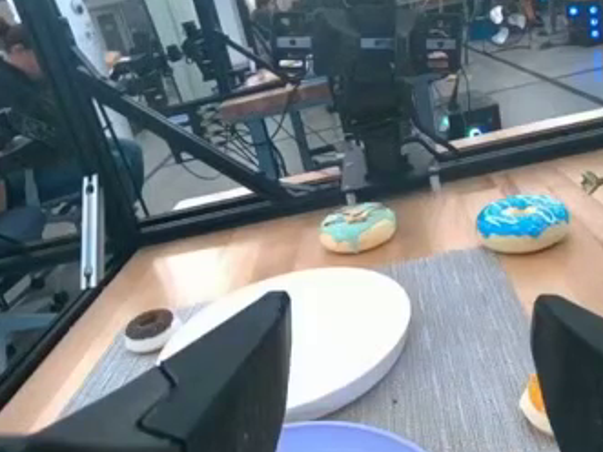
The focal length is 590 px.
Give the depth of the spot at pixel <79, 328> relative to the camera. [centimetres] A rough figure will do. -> around 63 cm
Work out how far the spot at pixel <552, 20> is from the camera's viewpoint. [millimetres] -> around 4001 mm
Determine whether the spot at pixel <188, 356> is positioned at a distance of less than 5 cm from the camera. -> no
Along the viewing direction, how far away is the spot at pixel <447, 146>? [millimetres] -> around 770 mm
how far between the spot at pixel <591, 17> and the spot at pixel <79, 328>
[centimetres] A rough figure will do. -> around 433 cm
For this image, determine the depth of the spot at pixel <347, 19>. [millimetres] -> around 584 mm
